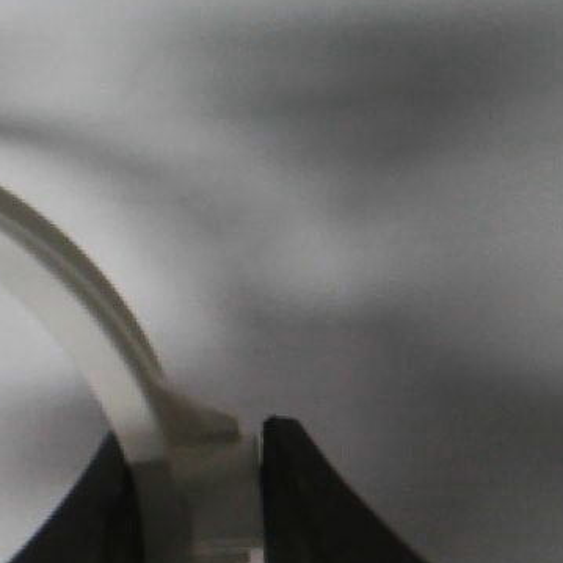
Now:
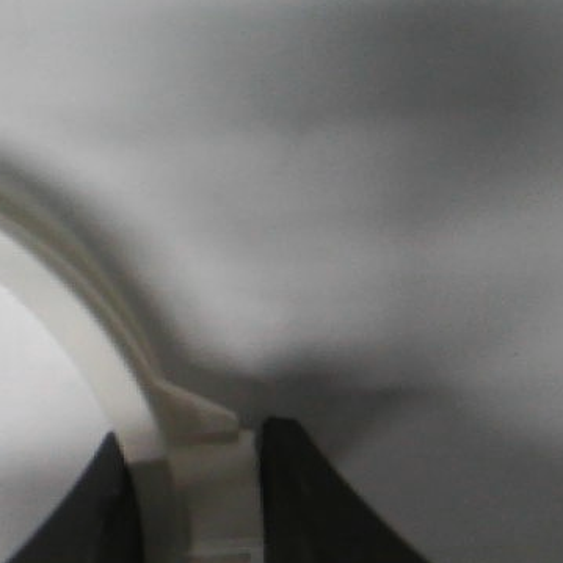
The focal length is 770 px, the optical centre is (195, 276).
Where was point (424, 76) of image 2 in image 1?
[237, 29]
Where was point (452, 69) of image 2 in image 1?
[258, 25]
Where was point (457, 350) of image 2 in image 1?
[267, 240]
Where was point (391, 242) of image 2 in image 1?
[216, 156]
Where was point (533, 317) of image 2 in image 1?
[322, 214]
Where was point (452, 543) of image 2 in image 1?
[266, 389]
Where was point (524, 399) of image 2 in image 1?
[316, 277]
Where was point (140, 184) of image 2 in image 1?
[26, 109]
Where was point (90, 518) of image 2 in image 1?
on the gripper
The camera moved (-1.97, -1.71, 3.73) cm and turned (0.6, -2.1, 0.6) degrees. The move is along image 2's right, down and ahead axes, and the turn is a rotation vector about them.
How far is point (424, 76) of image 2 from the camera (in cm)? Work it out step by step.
In image 1: (237, 29)
Lens distortion: small
Without the rotation = (237, 29) rotated by (-0.6, 2.1, -0.6) degrees = (263, 37)
Disparity in x = 263 − 424 = -161 px
Pixels from centre = 263 − 195 = 68 px
Depth = (focal length × move right − pixels from centre × move ahead) / disparity = (770 × (-1.97) − 68 × 3.73) / (-161) = (-1516.9 − 253.64) / (-161) = -1770.54 / (-161) = 11.0 cm
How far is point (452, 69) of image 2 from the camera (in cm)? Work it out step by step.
In image 1: (258, 25)
Lens distortion: small
Without the rotation = (258, 25) rotated by (-0.6, 2.1, -0.6) degrees = (284, 32)
Disparity in x = 284 − 452 = -168 px
Pixels from centre = 284 − 195 = 89 px
Depth = (focal length × move right − pixels from centre × move ahead) / disparity = (770 × (-1.97) − 89 × 3.73) / (-168) = (-1516.9 − 331.97) / (-168) = -1848.87 / (-168) = 11.0 cm
